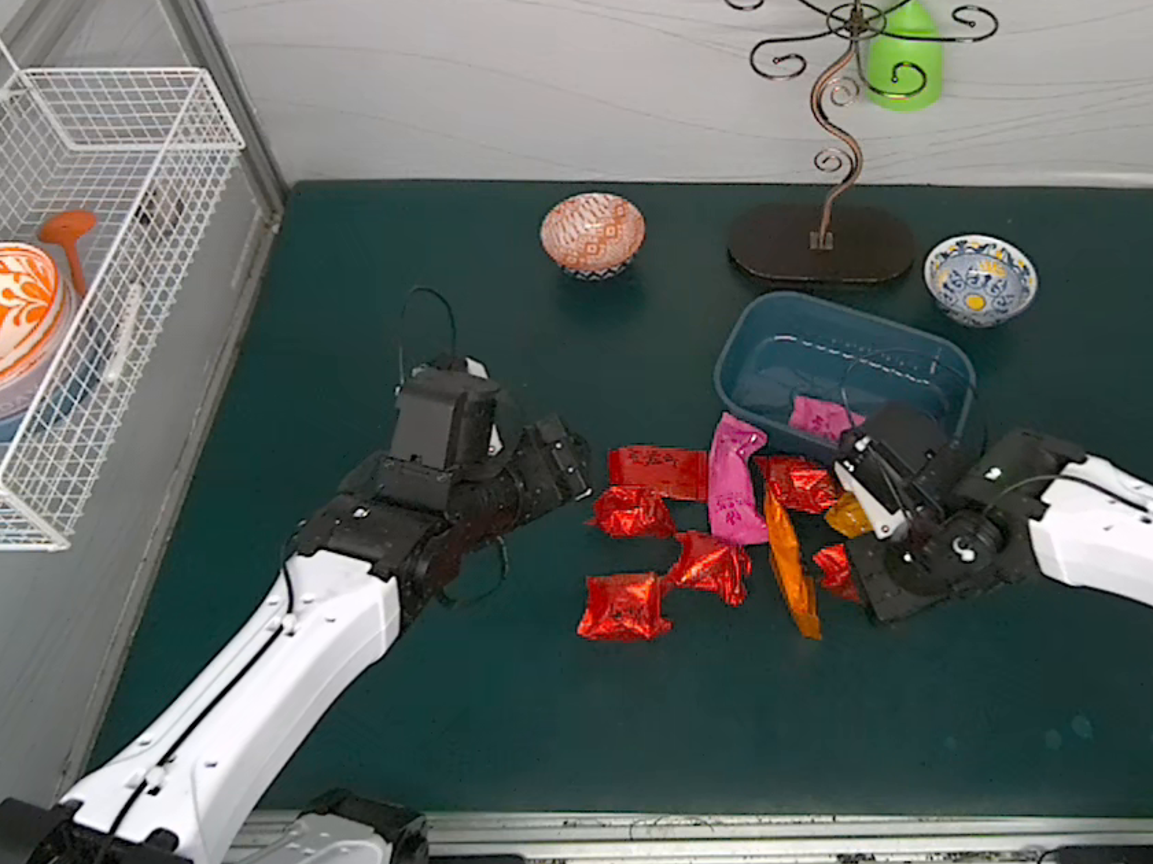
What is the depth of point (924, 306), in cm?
110.0
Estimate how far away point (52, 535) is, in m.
0.592
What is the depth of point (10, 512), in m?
0.560
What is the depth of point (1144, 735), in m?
0.835
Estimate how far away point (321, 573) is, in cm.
56.0
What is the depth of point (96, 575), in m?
0.915
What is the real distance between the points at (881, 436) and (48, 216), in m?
0.655
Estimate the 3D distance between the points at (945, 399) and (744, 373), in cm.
20.9
